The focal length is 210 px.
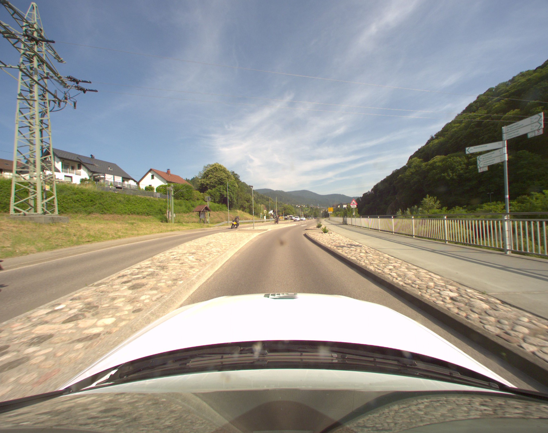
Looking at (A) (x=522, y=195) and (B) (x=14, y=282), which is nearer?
(B) (x=14, y=282)

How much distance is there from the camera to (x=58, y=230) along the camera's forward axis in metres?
12.0

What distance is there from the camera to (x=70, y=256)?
28.3ft

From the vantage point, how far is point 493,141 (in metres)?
6.35

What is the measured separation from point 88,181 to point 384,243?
195 feet

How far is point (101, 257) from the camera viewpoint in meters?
8.15

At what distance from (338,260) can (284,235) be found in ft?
39.3

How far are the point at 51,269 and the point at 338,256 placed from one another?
29.9 ft

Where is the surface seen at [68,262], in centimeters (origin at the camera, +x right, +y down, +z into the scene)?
(-742, 166, 727)

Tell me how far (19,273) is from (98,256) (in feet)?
13.2

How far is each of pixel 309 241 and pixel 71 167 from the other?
58695mm

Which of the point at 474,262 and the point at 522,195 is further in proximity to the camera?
the point at 522,195

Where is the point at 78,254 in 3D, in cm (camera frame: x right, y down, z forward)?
(-889, 173, 915)

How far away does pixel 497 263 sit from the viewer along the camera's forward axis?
4.82 metres

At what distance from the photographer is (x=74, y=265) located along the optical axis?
6.63 m

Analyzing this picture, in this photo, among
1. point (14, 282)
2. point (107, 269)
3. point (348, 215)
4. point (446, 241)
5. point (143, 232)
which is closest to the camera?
point (14, 282)

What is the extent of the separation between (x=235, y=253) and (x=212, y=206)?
60.1 meters

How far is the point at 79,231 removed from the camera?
13.4 m

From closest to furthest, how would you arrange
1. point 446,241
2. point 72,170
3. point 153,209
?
point 446,241
point 153,209
point 72,170

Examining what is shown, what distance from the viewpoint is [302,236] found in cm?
1713

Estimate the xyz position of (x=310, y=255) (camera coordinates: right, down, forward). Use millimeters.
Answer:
(1257, 1529, 8004)

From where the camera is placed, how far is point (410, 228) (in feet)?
36.6

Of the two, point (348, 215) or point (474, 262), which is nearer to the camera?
point (474, 262)
